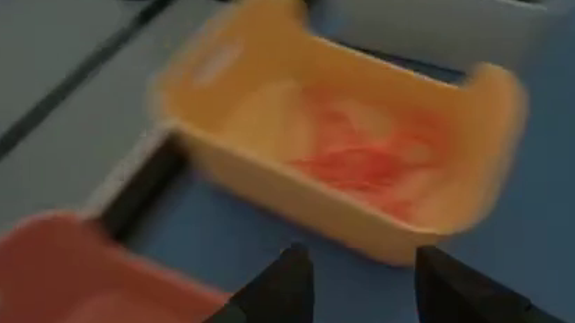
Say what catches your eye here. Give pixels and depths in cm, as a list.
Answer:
- orange basket (46, 298): 25.8 cm

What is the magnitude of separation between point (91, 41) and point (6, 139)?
0.490 metres

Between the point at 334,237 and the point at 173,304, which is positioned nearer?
the point at 173,304

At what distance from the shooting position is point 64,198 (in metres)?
1.347

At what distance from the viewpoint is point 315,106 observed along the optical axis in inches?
14.54

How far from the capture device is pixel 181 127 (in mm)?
269

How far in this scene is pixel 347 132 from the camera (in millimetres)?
349

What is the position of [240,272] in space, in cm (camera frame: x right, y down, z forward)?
(-3.0, 7.3, 29.5)

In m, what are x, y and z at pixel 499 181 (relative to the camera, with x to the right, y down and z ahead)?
(0.160, 0.015, 0.327)

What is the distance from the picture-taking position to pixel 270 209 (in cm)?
31.4

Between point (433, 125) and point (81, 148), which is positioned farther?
point (81, 148)

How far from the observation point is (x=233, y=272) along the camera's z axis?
11.62 inches

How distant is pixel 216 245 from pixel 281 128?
0.351ft

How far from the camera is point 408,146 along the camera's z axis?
331 mm

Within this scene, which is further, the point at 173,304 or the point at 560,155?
the point at 560,155

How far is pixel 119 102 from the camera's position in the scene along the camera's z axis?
5.127 feet

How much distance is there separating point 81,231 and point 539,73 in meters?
0.387

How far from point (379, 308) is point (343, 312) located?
2.3 cm
